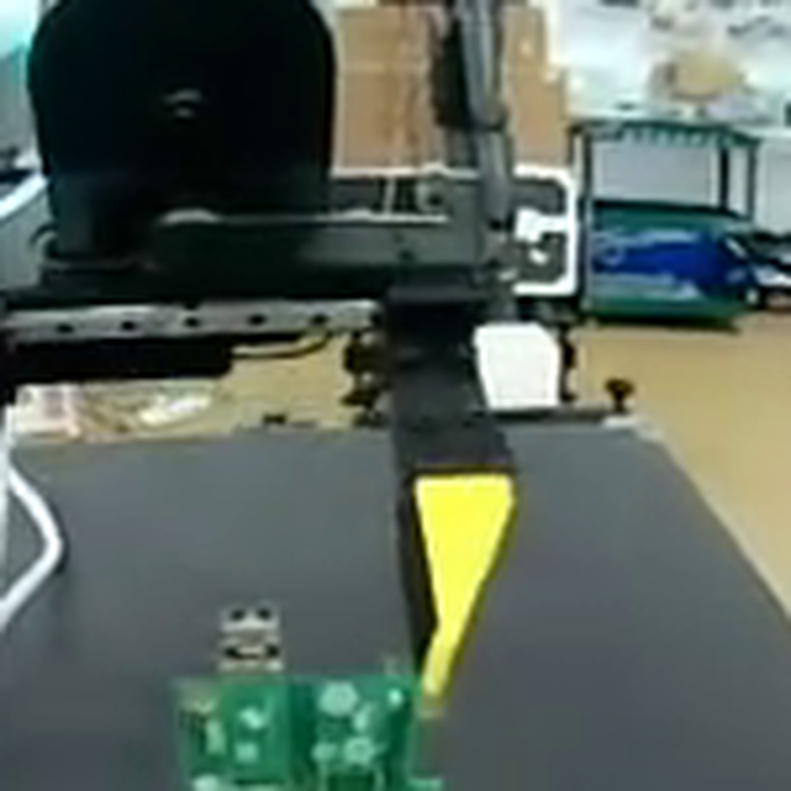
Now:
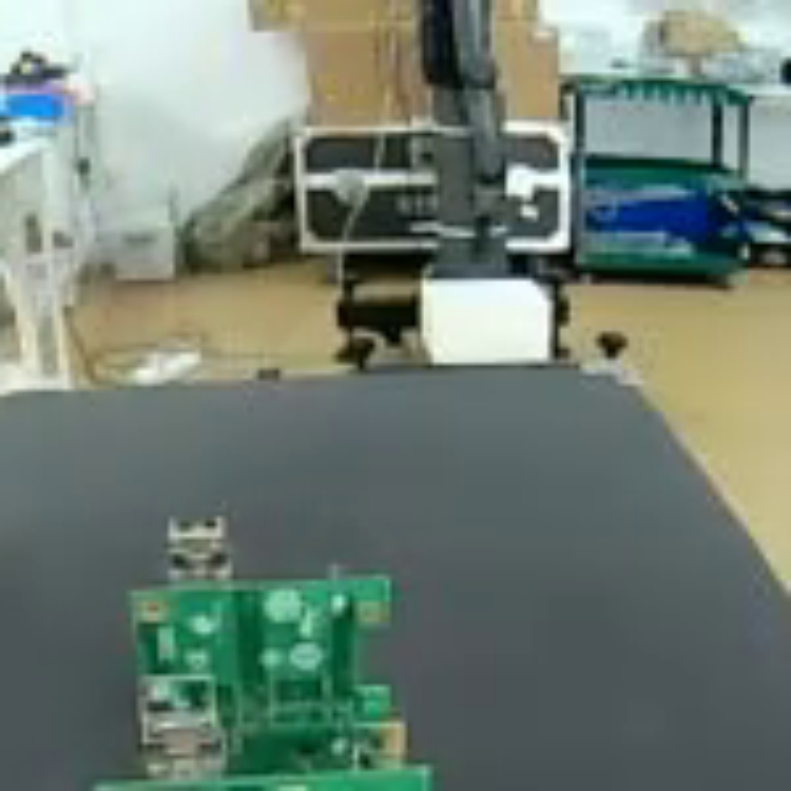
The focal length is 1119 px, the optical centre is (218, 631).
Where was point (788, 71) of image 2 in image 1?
out of view
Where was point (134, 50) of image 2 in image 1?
hidden
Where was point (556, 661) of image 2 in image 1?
[589, 732]
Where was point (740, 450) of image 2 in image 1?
[748, 496]
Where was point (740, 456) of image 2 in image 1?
[748, 501]
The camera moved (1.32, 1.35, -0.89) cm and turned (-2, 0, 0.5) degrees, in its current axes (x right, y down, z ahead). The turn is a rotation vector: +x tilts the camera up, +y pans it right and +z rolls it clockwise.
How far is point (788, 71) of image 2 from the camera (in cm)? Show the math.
Same point in image 1: out of view, so can't triangulate
Depth by eye ≈ 366.8 cm
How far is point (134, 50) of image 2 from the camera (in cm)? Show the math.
Same point in image 1: hidden, so can't triangulate
Depth by eye ≈ 378.6 cm
